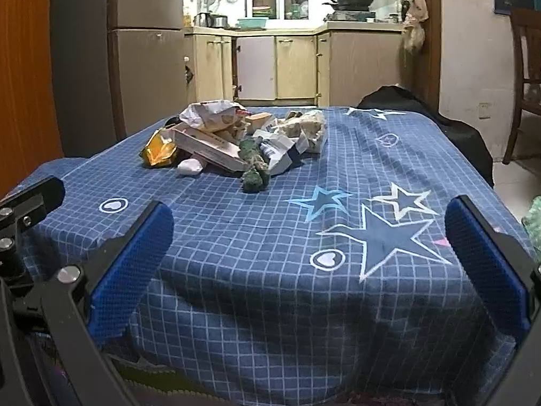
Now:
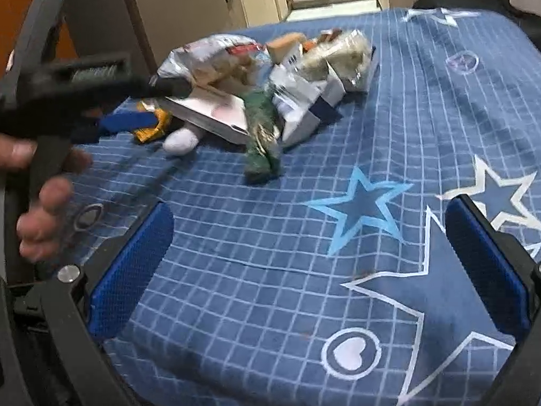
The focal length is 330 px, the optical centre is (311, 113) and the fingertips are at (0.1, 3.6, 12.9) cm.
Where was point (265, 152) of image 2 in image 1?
[259, 172]
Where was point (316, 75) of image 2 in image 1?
[291, 134]
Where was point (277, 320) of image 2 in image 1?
[279, 248]
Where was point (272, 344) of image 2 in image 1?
[279, 258]
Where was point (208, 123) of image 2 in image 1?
[215, 154]
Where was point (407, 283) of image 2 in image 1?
[354, 231]
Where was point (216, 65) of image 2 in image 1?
[224, 117]
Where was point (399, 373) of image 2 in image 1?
[357, 264]
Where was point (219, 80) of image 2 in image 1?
[220, 131]
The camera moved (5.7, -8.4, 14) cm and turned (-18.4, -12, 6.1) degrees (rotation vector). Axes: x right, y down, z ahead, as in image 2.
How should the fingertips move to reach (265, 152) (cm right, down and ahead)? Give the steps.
Match in image 1: (259, 172)
Lens distortion: small
With the camera's turn undone = (259, 172) rotated by (18.4, 12, -6.1) degrees = (330, 66)
Disparity in y = 66 - 152 = -86 px
Pixels from centre = 66 - 113 = -47 px
Depth = (focal length · move down - pixels from centre · move ahead) / disparity = (330 · (-8.4) - (-47) · 14) / (-86) = (-2772 - (-658)) / (-86) = -2114 / (-86) = 24.6 cm
Right of the camera = (x - centre x) · depth / focal length = (265 - 311) · 24.6 / 330 = -3.4 cm
Down from the camera = (y - centre y) · depth / focal length = (152 - 113) · 24.6 / 330 = 2.9 cm
From the fingertips = (right, down, depth) - fingertips = (-3.4, 2.9, 24.6) - (0.1, 3.6, 12.9) = (-3.5, -0.7, 11.7) cm
Between the fingers? no
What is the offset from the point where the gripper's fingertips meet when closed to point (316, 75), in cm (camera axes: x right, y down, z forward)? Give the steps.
Match in image 1: (291, 134)
Lens distortion: small
With the camera's turn undone = (291, 134) rotated by (18.4, 12, -6.1) degrees = (358, 24)
Disparity in y = 24 - 75 = -51 px
Pixels from centre = 24 - 113 = -89 px
Depth = (focal length · move down - pixels from centre · move ahead) / disparity = (330 · (-8.4) - (-89) · 14) / (-51) = (-2772 - (-1246)) / (-51) = -1526 / (-51) = 29.9 cm
Right of the camera = (x - centre x) · depth / focal length = (316 - 311) · 29.9 / 330 = 0.5 cm
Down from the camera = (y - centre y) · depth / focal length = (75 - 113) · 29.9 / 330 = -3.4 cm
From the fingertips = (right, down, depth) - fingertips = (0.5, -3.4, 29.9) - (0.1, 3.6, 12.9) = (0.4, -7.0, 17.0) cm
Between the fingers? no
